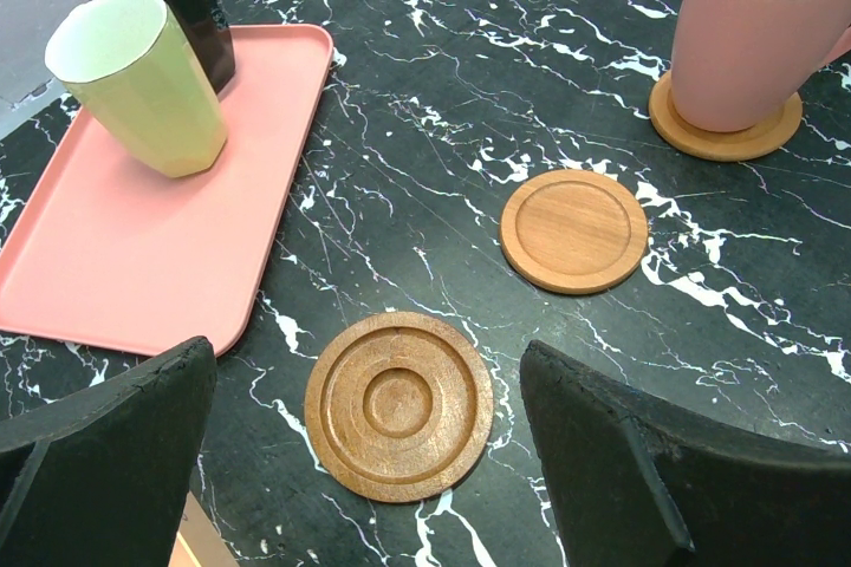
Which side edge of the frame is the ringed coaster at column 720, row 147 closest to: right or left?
Right

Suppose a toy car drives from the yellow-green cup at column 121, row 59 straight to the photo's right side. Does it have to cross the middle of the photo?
Yes

